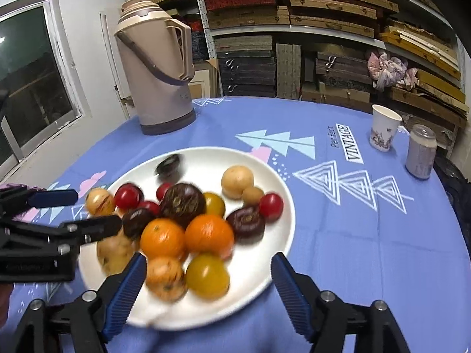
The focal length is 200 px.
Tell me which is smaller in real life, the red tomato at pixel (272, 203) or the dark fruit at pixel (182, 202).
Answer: The red tomato
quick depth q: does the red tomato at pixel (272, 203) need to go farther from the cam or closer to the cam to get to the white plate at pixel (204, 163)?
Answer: Farther
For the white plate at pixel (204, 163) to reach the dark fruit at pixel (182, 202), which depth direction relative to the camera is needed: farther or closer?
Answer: Closer
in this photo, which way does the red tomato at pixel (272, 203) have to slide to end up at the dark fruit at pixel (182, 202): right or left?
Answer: Left
